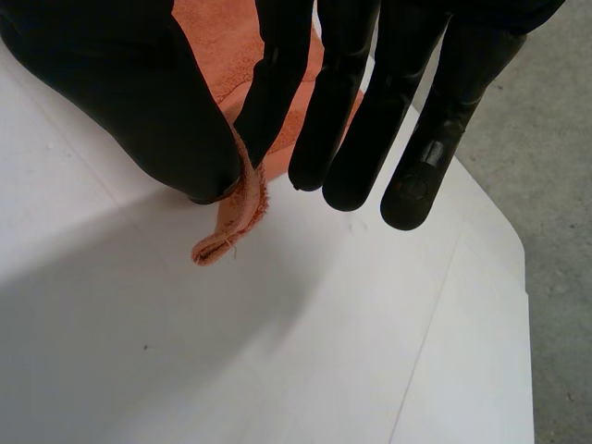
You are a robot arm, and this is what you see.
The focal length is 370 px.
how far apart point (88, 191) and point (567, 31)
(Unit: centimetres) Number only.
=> 59.6
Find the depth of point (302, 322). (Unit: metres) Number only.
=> 0.202
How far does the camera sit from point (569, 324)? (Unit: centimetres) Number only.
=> 61.2
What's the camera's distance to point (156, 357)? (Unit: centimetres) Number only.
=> 14.6
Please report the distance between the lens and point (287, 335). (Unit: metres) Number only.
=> 0.191
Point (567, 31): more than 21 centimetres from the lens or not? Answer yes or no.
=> Yes.
